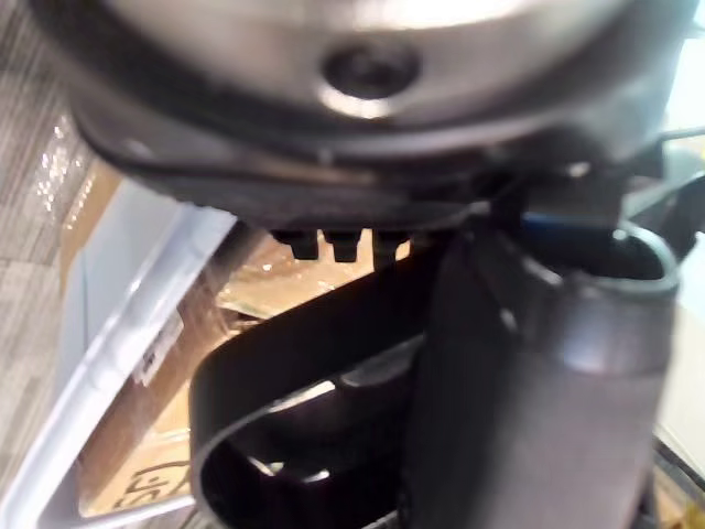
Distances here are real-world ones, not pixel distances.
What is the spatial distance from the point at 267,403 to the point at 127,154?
64 millimetres

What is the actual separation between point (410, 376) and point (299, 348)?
69 mm

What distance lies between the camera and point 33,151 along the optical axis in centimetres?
58.7

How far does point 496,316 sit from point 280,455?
0.14 metres

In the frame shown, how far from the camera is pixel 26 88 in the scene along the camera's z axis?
20.56 inches

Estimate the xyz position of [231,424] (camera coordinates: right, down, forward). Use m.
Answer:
(-0.036, 0.038, 0.088)

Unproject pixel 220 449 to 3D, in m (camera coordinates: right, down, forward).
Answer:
(-0.058, 0.066, 0.132)

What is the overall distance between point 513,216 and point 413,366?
99mm

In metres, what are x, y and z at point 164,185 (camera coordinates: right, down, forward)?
(-0.037, -0.018, 0.061)

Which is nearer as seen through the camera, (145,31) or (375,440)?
(145,31)

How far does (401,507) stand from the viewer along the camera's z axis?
3.07 inches

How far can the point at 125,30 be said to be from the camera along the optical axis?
0.04 meters

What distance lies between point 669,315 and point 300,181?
0.06 metres

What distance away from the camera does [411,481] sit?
0.07 meters

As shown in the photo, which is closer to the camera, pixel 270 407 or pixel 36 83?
pixel 270 407

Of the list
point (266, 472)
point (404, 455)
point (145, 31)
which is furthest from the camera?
point (266, 472)

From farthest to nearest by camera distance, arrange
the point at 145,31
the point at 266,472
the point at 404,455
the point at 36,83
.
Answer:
the point at 36,83 → the point at 266,472 → the point at 404,455 → the point at 145,31

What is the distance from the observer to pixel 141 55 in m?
0.04

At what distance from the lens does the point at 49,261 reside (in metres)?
0.73

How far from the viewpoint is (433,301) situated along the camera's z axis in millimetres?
64

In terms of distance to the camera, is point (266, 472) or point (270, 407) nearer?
point (270, 407)

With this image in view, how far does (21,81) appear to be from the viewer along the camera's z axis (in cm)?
51.2

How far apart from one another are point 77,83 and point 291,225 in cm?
4.7
